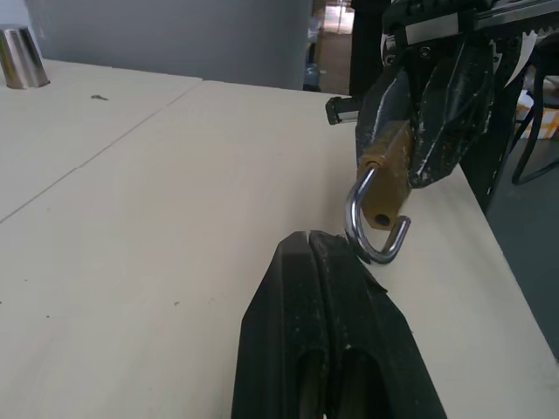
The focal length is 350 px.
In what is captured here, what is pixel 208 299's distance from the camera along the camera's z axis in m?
0.211

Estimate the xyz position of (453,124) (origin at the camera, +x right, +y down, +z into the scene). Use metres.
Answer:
(0.057, -0.028, 0.111)

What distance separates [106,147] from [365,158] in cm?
34.1

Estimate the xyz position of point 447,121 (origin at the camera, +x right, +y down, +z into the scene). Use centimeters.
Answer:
(5.4, -2.9, 10.9)

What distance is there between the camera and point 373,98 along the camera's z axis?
12.9 centimetres

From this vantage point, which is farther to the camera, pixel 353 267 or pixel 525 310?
pixel 525 310

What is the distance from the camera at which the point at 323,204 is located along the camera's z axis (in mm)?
302

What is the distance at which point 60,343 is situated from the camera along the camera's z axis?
0.182 meters

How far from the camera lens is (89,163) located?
1.096 feet

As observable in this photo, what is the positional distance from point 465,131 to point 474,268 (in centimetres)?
17.4

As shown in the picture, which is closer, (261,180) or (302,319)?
(302,319)

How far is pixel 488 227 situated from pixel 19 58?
0.622 meters

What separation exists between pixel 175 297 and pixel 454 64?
188 mm

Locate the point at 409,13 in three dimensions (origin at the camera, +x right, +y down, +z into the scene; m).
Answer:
(0.054, -0.083, 0.142)

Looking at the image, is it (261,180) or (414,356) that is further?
(261,180)

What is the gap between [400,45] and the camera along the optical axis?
149 mm

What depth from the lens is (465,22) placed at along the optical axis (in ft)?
0.434

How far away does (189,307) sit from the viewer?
8.10 inches

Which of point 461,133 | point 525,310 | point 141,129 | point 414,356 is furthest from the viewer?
point 141,129

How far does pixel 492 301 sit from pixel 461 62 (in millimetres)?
173

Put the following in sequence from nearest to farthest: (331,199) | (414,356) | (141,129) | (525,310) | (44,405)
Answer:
(414,356), (44,405), (525,310), (331,199), (141,129)

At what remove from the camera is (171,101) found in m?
0.495

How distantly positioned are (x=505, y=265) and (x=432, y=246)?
0.054m
